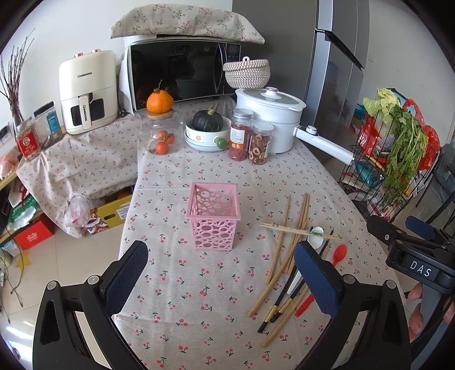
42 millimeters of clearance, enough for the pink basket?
no
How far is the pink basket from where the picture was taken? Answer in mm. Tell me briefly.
It's about 327 millimeters away.
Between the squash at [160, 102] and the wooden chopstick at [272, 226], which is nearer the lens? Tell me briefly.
The wooden chopstick.
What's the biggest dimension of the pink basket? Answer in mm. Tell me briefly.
Looks like 118 millimeters.
